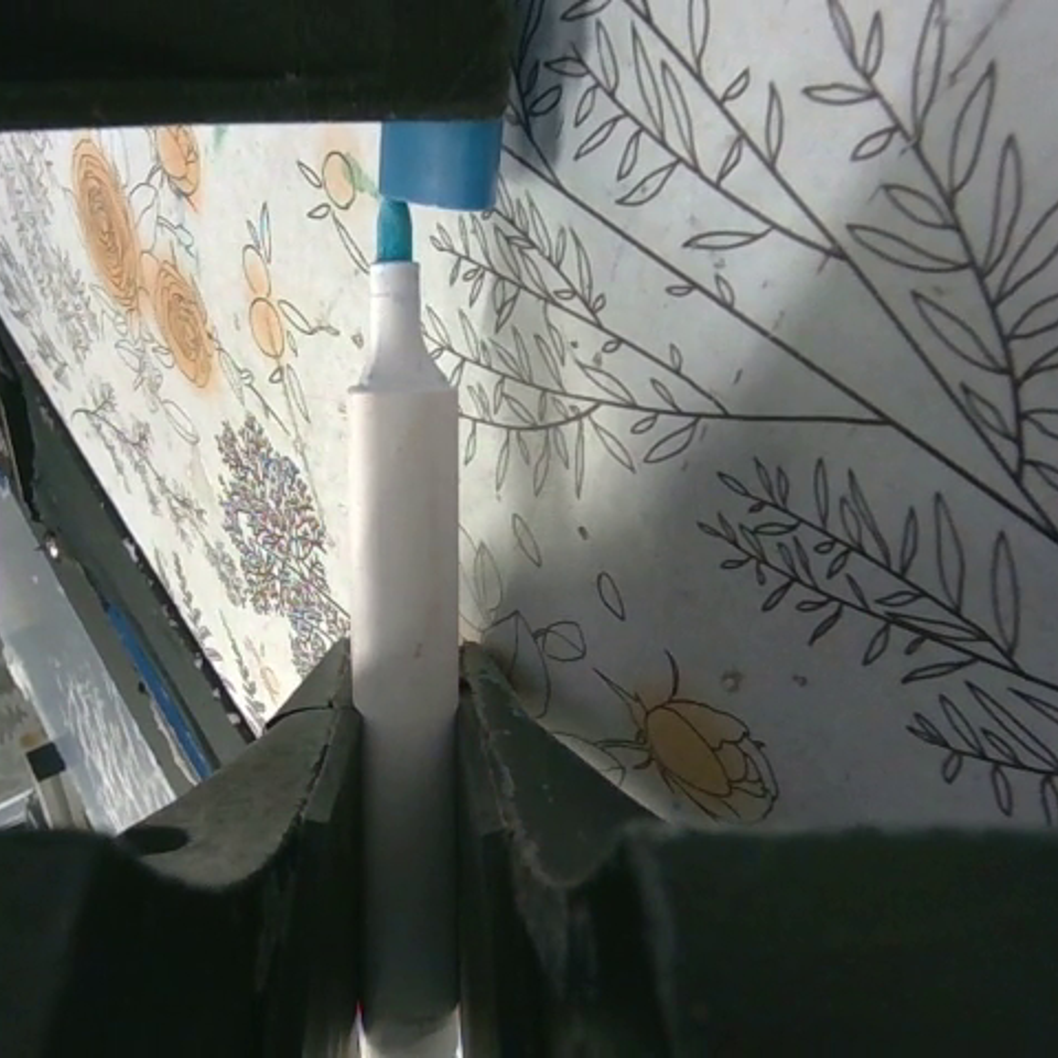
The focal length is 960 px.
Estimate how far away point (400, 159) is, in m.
0.10
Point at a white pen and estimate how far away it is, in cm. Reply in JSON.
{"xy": [408, 505], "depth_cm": 10.5}
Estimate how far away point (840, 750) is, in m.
0.10
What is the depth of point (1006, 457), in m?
0.07
